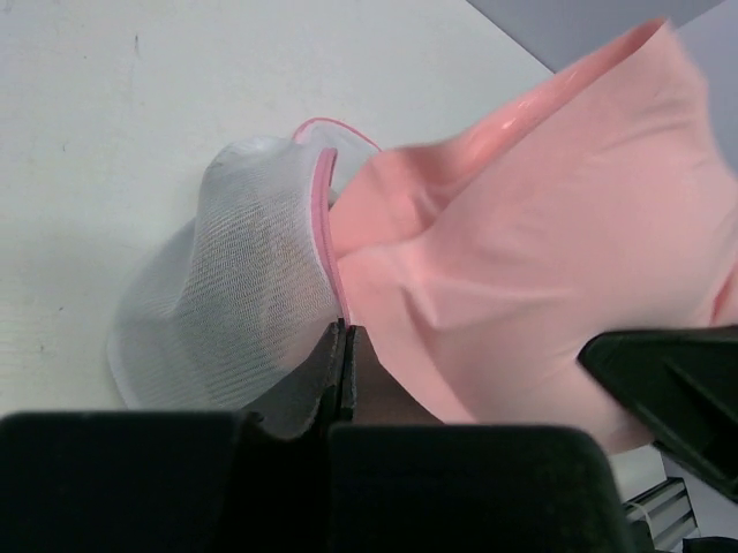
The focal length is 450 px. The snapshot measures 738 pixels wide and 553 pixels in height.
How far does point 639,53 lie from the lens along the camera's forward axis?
0.522ft

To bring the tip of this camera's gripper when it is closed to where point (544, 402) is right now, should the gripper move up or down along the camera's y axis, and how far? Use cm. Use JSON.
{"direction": "down", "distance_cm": 3.1}

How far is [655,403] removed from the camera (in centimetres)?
17.7

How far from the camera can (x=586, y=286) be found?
0.165 metres

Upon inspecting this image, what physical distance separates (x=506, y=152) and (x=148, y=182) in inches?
8.35

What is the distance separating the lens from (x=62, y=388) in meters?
0.216

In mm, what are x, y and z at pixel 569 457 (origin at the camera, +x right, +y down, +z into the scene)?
(14, 13, 32)

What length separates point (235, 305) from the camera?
18.3cm

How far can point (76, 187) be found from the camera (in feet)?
0.803

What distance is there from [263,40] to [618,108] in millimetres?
300

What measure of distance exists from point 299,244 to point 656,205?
0.131 m

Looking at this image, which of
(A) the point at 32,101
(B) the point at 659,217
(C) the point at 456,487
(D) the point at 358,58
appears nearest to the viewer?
(C) the point at 456,487

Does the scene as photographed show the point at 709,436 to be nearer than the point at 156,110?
Yes

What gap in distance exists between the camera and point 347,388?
0.091 m

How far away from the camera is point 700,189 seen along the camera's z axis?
0.165 meters

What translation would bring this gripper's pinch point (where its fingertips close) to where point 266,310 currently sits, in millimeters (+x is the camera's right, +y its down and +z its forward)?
(-33, -6, 26)

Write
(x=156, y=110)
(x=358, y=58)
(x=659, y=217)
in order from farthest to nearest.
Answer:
(x=358, y=58) → (x=156, y=110) → (x=659, y=217)

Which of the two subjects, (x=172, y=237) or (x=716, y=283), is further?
(x=172, y=237)

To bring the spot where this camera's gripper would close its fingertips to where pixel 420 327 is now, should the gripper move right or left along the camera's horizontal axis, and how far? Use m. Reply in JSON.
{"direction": "right", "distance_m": 0.026}

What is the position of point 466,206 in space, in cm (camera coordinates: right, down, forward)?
(3.7, -2.8, 17.1)

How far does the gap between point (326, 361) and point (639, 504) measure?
2.117ft

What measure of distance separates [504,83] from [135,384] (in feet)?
2.104

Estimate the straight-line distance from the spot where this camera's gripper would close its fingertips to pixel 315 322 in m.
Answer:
0.020

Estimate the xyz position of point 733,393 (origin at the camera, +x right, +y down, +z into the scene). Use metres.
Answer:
(0.148, 0.046, 0.180)

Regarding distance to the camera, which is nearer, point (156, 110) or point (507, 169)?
point (507, 169)

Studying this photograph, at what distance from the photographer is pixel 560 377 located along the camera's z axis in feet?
0.569

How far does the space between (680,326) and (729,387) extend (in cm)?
3.3
